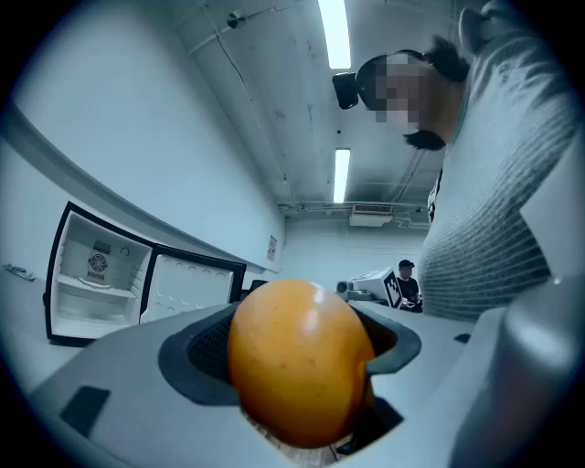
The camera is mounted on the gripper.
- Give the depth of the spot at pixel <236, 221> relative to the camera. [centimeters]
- It's roughly 193.0cm from the lens.
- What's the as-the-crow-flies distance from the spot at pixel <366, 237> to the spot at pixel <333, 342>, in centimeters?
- I get 381.2cm.
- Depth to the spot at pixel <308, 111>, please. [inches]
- Looks like 60.8in.
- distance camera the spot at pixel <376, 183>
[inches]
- Depth: 102.6in.
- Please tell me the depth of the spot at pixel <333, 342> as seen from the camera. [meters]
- Depth: 0.063m.
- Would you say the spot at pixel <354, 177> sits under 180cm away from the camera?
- Nope.
